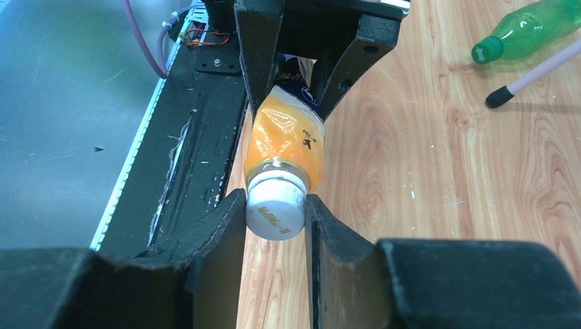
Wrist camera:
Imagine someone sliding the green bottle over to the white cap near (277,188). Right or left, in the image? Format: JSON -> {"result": "left"}
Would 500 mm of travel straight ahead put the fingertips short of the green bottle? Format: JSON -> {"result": false}
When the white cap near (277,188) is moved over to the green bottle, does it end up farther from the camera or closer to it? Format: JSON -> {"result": "farther"}
